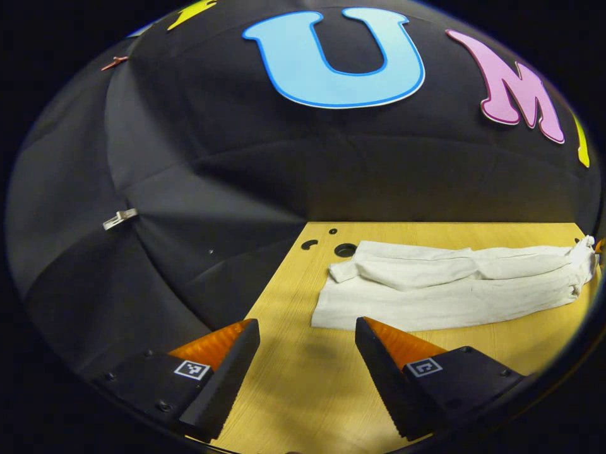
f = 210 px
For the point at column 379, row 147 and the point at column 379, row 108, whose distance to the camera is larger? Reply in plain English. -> Probably the point at column 379, row 147.
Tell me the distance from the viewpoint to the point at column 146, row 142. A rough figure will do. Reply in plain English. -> 0.36 m or so.
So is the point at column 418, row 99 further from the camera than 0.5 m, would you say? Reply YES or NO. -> NO.
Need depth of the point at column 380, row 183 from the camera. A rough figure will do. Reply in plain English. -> About 0.40 m from the camera.
